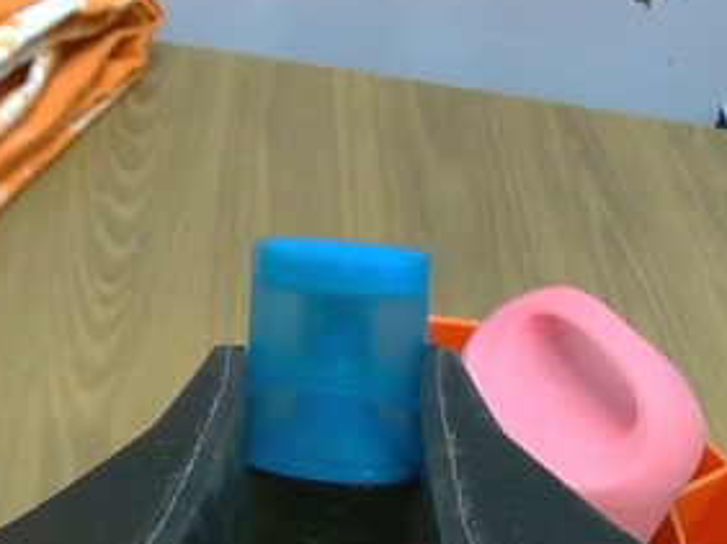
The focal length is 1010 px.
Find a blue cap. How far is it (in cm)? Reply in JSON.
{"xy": [341, 310], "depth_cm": 13.6}
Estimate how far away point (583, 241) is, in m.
0.452
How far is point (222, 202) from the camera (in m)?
0.418
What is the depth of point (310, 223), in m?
0.421
